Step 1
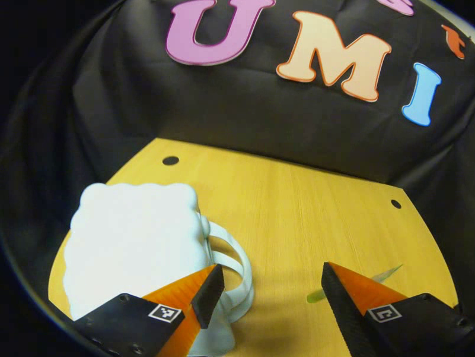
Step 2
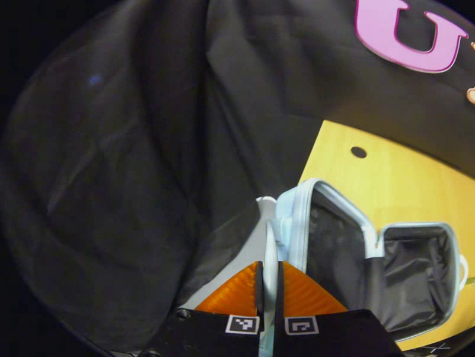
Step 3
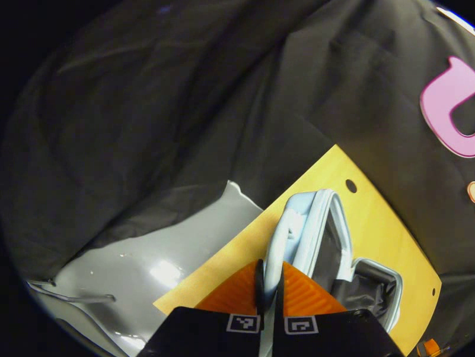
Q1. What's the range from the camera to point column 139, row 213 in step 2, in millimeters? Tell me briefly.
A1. Around 487 millimetres.

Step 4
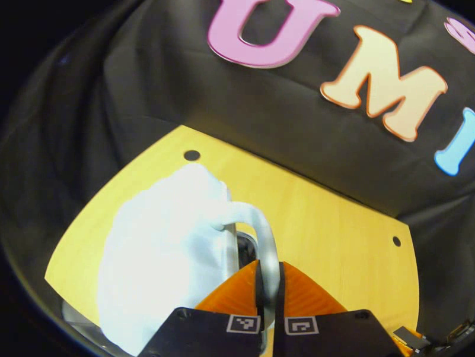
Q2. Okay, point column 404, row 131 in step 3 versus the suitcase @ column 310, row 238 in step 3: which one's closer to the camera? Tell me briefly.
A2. The suitcase @ column 310, row 238 in step 3, it seems.

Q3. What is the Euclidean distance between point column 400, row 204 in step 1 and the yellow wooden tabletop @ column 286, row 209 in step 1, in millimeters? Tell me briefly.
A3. Close to 522 millimetres.

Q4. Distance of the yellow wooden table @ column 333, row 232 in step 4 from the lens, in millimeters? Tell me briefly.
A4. Estimated at 485 millimetres.

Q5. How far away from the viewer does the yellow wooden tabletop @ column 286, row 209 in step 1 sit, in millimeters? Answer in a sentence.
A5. That's 467 millimetres.

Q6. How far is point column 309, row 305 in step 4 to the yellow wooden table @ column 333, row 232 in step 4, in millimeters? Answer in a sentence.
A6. My estimate is 492 millimetres.

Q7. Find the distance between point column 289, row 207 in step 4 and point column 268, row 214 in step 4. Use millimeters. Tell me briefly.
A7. Straight line: 75 millimetres.

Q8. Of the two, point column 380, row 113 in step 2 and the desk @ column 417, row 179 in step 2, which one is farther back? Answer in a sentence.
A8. My answer is point column 380, row 113 in step 2.

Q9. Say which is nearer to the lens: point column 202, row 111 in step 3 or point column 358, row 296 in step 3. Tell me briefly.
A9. Closer: point column 358, row 296 in step 3

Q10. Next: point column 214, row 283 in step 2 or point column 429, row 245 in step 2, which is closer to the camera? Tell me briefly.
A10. Closer: point column 429, row 245 in step 2

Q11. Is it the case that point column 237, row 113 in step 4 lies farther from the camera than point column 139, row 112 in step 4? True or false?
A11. False

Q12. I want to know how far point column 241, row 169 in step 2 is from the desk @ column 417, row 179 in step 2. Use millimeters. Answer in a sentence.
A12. I get 717 millimetres.

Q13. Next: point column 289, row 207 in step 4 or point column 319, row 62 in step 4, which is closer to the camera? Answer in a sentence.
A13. Point column 319, row 62 in step 4 is nearer the lens.

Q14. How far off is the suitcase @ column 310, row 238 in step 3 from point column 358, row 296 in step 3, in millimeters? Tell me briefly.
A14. Somewhere around 347 millimetres.

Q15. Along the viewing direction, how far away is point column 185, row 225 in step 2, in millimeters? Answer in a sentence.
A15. Its depth is about 693 millimetres.

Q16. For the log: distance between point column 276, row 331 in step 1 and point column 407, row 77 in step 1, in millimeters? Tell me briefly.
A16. Looks like 863 millimetres.

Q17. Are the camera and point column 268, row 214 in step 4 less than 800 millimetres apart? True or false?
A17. True

